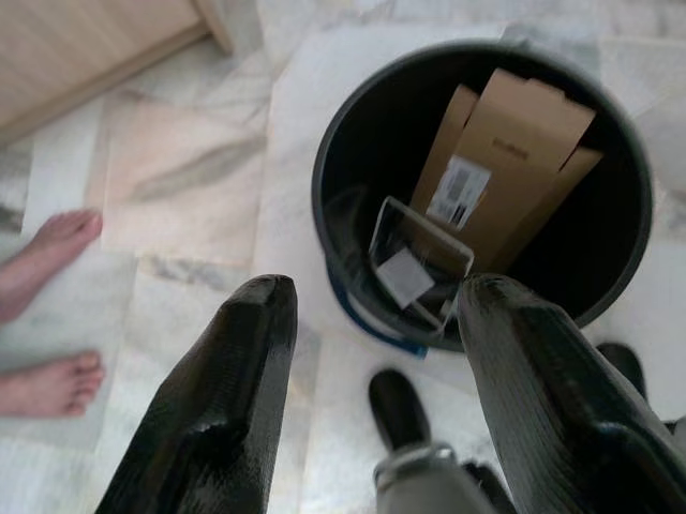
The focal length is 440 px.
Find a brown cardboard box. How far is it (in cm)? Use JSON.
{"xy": [506, 161], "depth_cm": 46.6}
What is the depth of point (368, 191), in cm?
56.7
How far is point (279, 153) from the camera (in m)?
0.74
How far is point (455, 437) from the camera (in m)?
0.61
